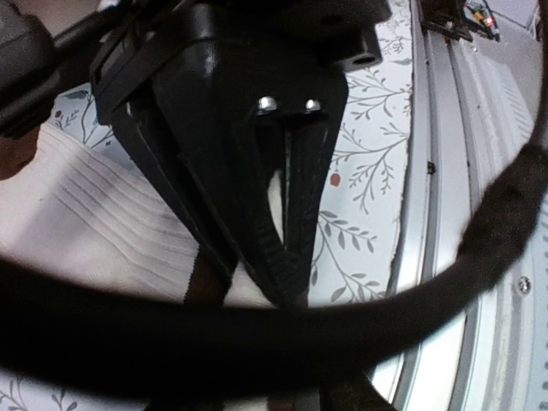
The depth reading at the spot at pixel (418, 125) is 175 millimeters.
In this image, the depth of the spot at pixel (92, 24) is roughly 57 millimeters.
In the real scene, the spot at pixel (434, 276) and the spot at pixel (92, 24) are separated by 161 millimeters, point to point.
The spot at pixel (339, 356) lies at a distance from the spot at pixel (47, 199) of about 171 millimeters.
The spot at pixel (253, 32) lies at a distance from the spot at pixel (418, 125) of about 154 millimeters.
